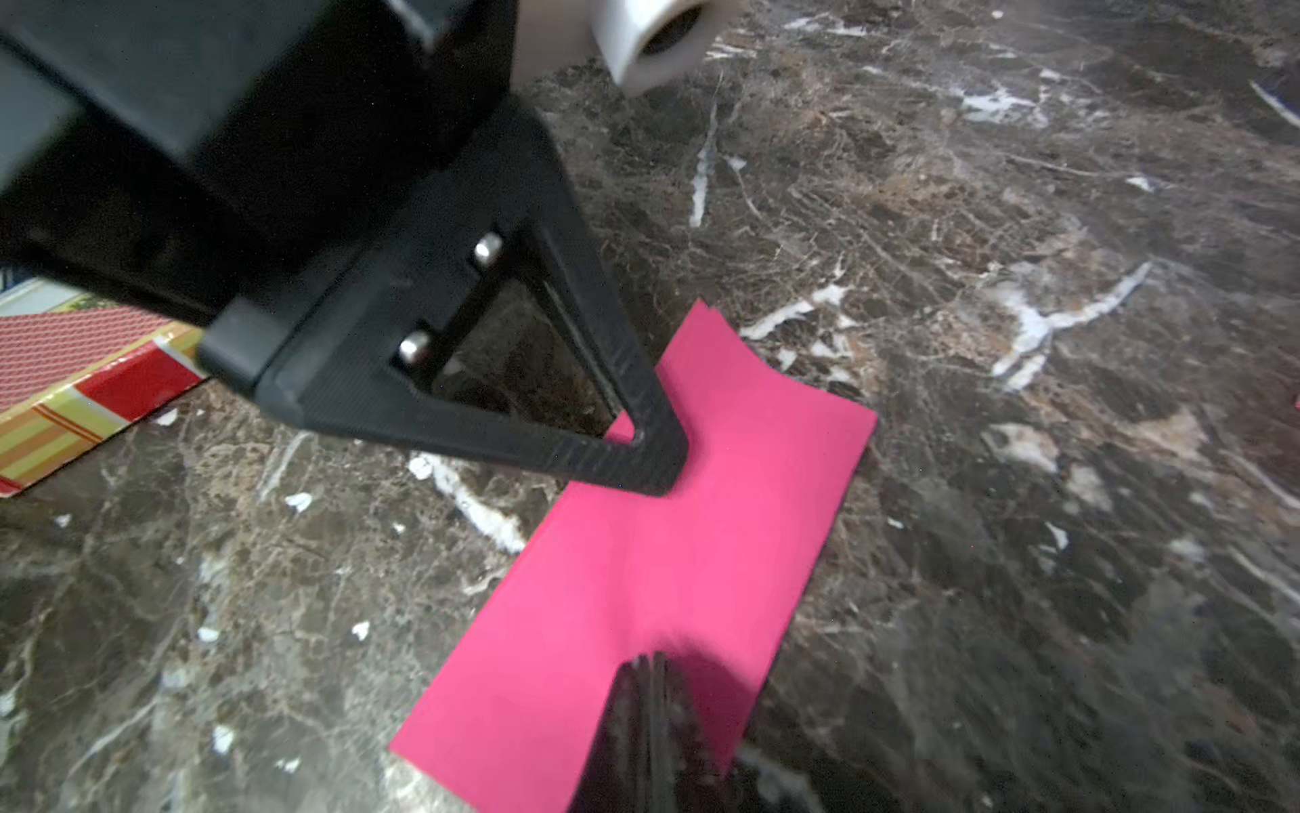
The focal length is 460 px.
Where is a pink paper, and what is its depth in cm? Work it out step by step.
Pixel: (679, 574)
Edge pixels: (544, 521), (766, 674)
Apparent size = √((766 − 544)² + (674 − 521)²) = 270 px
Real size ≈ 6.2 cm
Distance = focal length × real size / apparent size = 460 × 6.2 / 270 = 10.6 cm
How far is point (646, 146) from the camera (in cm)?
20.6
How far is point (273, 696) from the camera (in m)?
0.107
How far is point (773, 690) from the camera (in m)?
0.098
